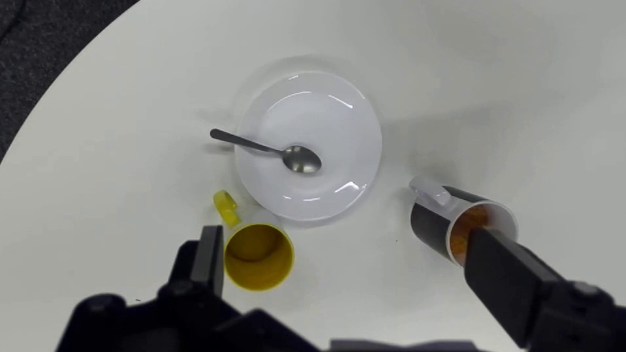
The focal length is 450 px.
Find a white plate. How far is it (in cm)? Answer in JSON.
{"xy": [345, 121], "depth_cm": 57.4}
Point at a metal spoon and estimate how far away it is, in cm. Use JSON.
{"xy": [302, 159], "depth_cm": 57.6}
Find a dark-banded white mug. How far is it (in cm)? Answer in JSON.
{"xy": [431, 223], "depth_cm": 55.5}
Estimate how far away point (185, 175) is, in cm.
57.4
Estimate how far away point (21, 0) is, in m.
1.21
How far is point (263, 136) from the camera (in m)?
0.57
